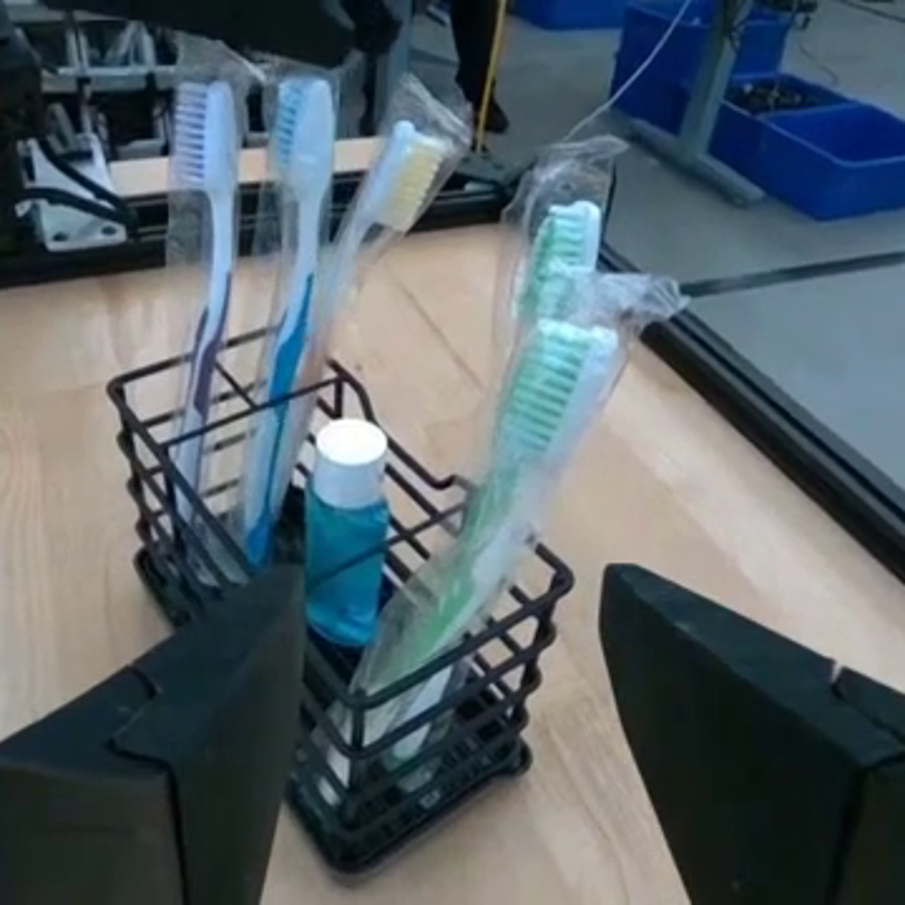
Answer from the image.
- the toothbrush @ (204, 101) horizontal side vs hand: left
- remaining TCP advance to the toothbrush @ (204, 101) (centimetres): 15.4
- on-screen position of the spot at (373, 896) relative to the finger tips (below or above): below
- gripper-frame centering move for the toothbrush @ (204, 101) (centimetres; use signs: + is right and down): -5.9, -6.9
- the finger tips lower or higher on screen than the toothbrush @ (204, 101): lower
